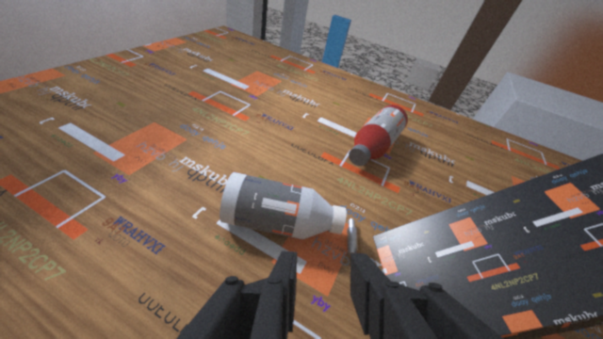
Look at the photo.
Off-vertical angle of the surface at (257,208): 41°
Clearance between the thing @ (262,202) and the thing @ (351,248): 1.4 centimetres
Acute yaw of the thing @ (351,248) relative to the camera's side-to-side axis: 83°
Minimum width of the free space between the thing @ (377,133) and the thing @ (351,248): 9.5 centimetres
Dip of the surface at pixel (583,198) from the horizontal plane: 41°
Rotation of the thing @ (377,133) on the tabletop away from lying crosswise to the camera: 55°
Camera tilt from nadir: 47°
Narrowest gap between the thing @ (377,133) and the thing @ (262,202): 10.5 centimetres
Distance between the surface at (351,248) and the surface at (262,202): 11.4 centimetres
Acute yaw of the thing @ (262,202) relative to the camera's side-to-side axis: 7°
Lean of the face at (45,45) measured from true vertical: 0°
